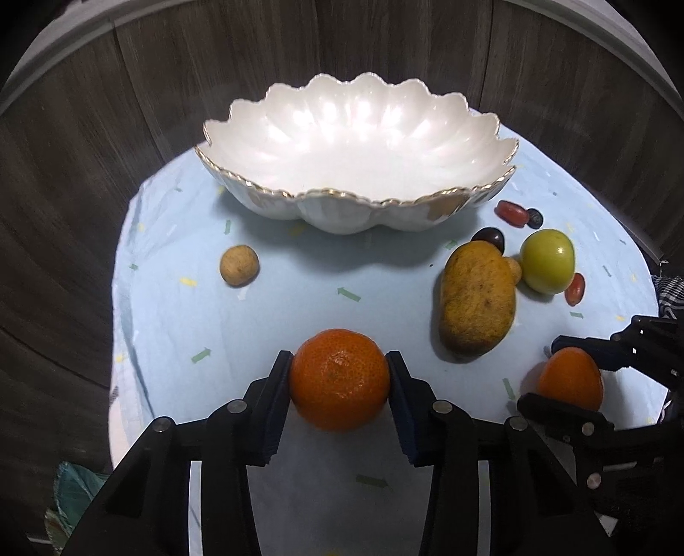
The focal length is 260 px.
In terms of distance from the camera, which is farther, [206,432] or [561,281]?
[561,281]

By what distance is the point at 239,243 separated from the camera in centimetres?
19.3

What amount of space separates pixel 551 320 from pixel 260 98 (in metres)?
0.579

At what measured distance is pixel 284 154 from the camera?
0.820 feet

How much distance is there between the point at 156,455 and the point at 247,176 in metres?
0.217

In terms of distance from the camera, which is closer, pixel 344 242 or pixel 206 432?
pixel 206 432

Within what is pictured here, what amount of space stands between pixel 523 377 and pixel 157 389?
0.232 meters

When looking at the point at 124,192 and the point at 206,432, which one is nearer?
the point at 206,432

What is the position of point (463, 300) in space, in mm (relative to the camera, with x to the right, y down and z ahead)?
(67, 5, 131)

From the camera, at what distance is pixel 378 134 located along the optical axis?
273mm

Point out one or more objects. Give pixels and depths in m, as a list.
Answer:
- empty bowl (355, 201): 0.118 m

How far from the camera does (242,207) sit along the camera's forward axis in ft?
0.709

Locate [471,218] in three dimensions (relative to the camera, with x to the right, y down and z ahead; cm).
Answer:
(11.5, -6.3, 20.1)

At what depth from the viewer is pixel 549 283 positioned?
0.136 m

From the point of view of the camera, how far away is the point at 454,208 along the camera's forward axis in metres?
0.134

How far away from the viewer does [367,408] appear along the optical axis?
0.094 m

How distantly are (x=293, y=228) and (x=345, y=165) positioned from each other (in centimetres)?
9.3

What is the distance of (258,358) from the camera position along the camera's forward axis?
0.145m
